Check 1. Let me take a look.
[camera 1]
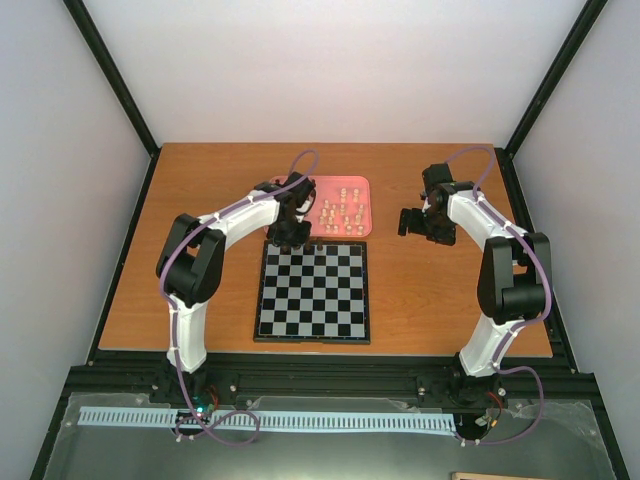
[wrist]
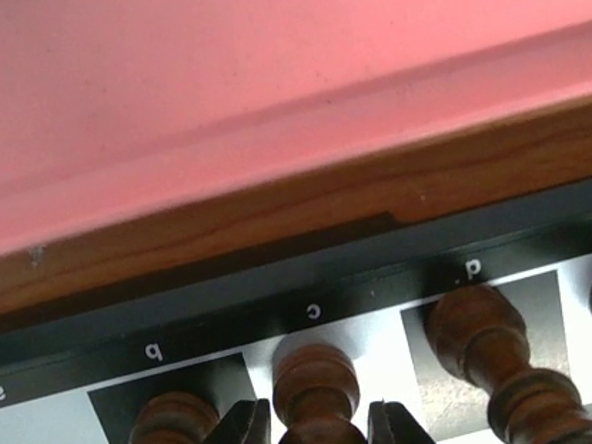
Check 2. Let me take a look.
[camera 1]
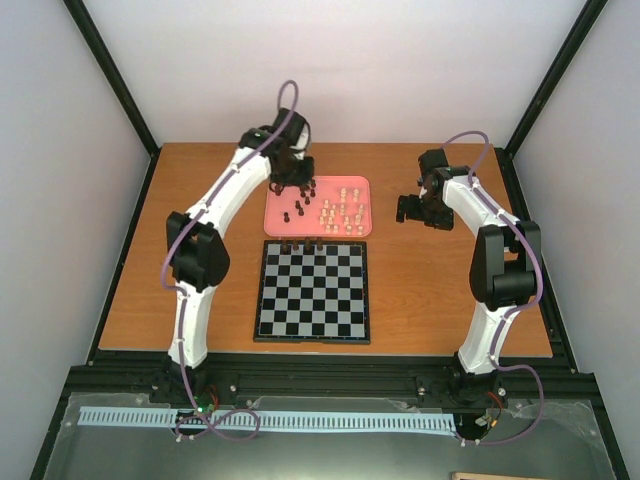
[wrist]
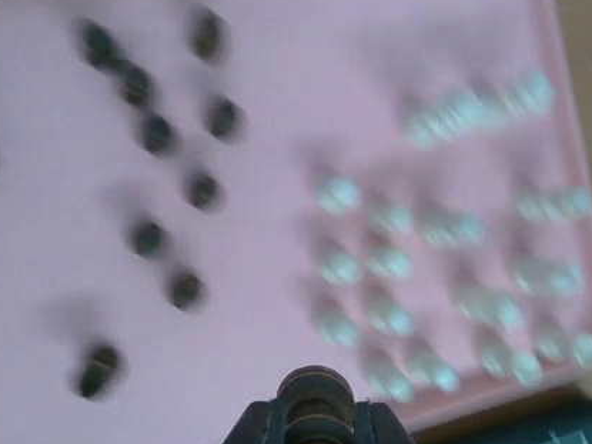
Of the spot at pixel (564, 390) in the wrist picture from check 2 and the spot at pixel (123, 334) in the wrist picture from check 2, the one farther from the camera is the spot at pixel (564, 390) in the wrist picture from check 2.
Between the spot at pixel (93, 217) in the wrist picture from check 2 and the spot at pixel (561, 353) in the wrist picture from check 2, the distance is 9.0 inches.
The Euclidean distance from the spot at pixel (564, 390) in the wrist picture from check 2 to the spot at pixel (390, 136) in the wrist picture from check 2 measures 6.3 inches.
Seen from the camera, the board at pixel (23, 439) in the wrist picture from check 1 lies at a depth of 4.4 inches.
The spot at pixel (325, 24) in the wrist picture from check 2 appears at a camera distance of 10.4 inches.
